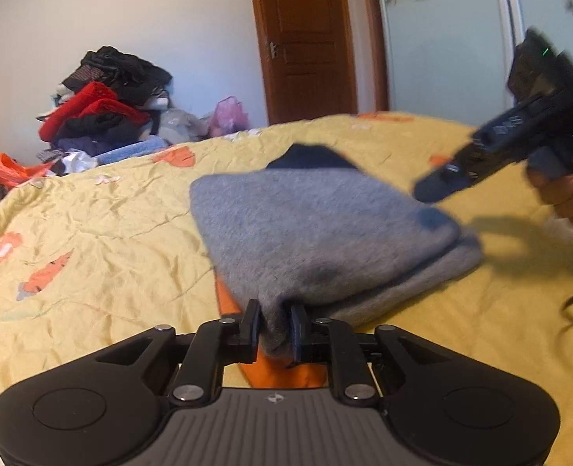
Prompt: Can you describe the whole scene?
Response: A dark grey piece of clothing lies partly folded on a yellow bedspread with orange patches, with black gripper fingers in front of it. Another dark gripper reaches in from the right, and a pile of clothes sits at the back left. A brown door and pale walls are visible in the blurry background.

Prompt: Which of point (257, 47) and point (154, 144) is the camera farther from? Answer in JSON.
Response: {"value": "point (257, 47)"}

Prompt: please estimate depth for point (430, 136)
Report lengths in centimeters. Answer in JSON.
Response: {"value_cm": 58.0}

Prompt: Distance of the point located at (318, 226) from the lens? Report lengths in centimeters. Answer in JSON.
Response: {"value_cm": 19.7}

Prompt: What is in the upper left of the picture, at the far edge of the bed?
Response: It is a pile of clothes in black, red and bluish grey.

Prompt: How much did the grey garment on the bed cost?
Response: The photo doesn't show what the garment cost, so I can't tell.

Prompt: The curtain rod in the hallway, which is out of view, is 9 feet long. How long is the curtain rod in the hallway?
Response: The curtain rod in the hallway is 9 feet long.

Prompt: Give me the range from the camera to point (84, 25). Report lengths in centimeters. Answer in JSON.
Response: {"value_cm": 142.3}

